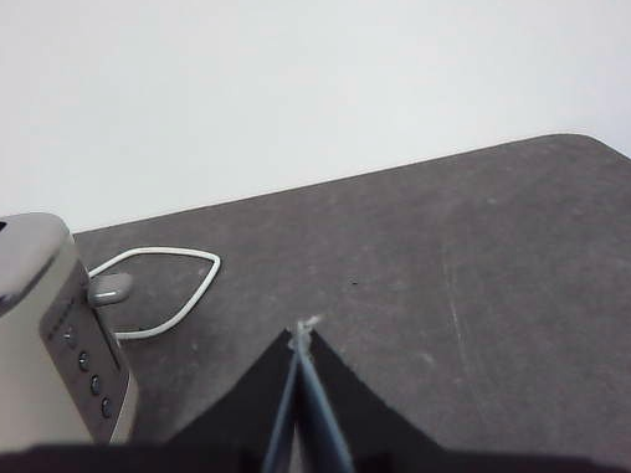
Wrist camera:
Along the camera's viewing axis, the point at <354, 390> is 3.9in out.
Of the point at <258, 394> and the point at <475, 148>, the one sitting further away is the point at <475, 148>.
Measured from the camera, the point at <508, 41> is 29.3in away.
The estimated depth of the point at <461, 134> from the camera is 31.8in.
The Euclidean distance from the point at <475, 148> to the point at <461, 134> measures 1.2in.
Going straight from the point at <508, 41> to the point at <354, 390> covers 29.5in.
